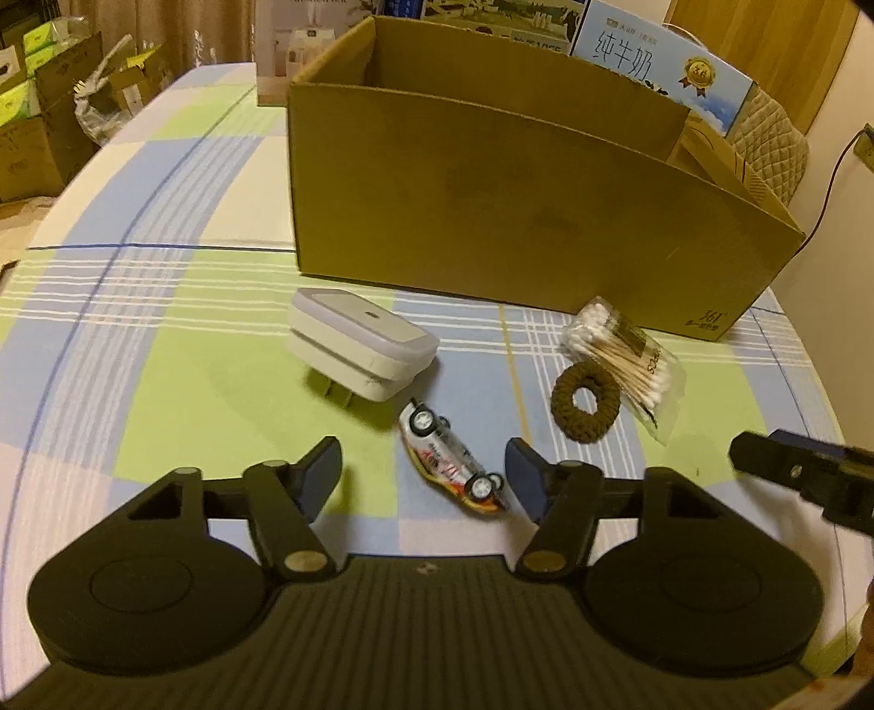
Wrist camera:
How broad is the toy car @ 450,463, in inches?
That'd be about 0.9 in.

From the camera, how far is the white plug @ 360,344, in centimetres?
Looks like 16.2 cm.

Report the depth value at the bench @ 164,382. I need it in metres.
Looks like 0.190 m.

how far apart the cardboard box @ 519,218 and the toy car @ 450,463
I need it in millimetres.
I get 128 mm.

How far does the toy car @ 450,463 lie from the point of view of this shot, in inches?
Looks like 6.6 in.

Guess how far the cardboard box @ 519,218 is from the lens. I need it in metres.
0.204 m.

